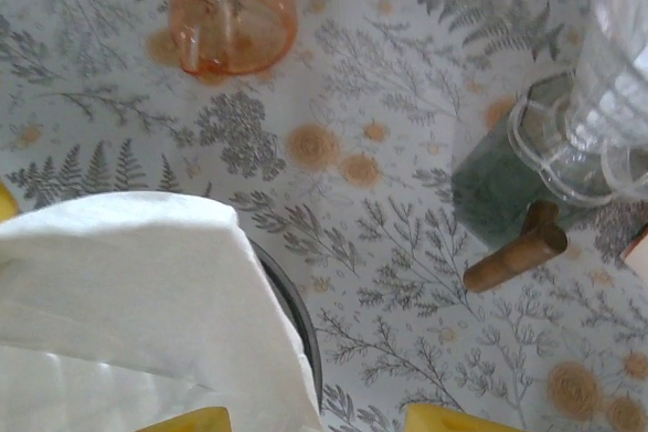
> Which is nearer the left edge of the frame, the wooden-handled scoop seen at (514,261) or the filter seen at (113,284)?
the filter
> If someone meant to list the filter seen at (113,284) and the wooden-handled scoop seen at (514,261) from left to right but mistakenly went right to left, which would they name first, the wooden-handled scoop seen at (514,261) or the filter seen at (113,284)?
the wooden-handled scoop
